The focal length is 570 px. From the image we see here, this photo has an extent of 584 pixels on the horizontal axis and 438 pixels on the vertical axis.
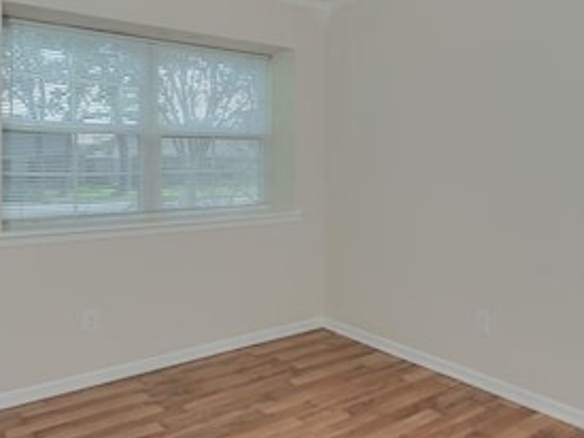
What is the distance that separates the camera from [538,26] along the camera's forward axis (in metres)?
2.66

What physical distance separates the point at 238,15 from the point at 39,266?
74.7 inches

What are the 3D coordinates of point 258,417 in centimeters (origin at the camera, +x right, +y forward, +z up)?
(-14, 294, -95)

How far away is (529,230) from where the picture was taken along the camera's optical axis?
9.21 ft

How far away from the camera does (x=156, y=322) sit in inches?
143

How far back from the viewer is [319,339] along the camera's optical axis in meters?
4.08

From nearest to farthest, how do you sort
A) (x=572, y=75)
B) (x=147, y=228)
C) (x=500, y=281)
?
1. (x=572, y=75)
2. (x=500, y=281)
3. (x=147, y=228)

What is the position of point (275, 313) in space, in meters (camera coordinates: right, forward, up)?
(-0.08, 4.11, -0.64)

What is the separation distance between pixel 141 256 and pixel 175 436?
1117 millimetres

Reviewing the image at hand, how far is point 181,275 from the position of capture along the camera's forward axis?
12.1 ft

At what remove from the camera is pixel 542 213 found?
108 inches

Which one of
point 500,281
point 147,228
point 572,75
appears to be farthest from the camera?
point 147,228

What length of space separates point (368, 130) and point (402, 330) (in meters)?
1.32

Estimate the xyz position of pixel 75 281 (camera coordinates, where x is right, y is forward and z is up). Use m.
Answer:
(-1.14, 3.34, -0.32)

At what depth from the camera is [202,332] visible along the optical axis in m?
3.81

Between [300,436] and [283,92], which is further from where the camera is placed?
[283,92]

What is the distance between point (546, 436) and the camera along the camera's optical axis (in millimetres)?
2594

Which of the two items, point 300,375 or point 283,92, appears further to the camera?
point 283,92

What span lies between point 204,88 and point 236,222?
944 mm

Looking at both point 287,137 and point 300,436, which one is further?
point 287,137

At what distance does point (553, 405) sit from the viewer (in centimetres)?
278

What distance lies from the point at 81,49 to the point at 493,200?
253 centimetres

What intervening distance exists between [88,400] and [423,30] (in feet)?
9.06
